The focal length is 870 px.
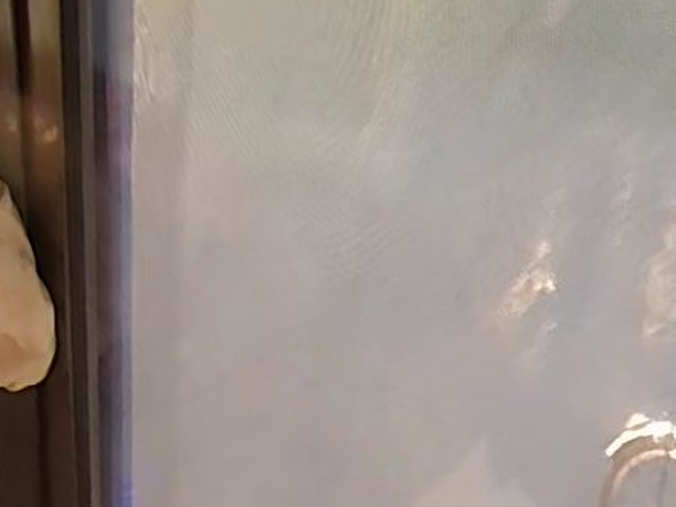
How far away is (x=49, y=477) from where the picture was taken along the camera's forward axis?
69.9cm

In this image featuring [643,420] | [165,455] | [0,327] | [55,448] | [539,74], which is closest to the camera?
[0,327]

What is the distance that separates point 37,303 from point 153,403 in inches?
38.24

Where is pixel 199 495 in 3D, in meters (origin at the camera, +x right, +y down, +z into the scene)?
(-0.253, 0.441, 1.581)

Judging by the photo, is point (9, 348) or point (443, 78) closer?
point (9, 348)

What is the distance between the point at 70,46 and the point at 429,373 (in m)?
0.688

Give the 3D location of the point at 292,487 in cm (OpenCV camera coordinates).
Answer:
(-8.2, 42.0, 156.1)

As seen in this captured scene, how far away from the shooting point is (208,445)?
152.1 cm

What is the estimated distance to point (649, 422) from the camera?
223.9 cm

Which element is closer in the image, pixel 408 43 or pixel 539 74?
pixel 408 43

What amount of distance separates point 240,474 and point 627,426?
46.03 inches

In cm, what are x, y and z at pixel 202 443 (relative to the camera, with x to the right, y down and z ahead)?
(-23.8, 33.3, 152.1)

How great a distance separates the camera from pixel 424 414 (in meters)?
1.387

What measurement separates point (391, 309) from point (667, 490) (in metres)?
1.339

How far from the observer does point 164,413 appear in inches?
58.13

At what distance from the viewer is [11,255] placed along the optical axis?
518 millimetres

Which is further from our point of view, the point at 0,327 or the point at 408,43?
the point at 408,43

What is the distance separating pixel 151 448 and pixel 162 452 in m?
0.021

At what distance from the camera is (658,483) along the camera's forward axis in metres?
2.196

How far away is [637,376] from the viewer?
2.178 meters

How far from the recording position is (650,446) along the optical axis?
2.239 meters

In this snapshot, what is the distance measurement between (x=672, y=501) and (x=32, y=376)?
1967 mm

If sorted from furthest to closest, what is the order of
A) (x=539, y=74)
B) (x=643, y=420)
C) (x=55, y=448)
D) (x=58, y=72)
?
(x=643, y=420)
(x=58, y=72)
(x=539, y=74)
(x=55, y=448)
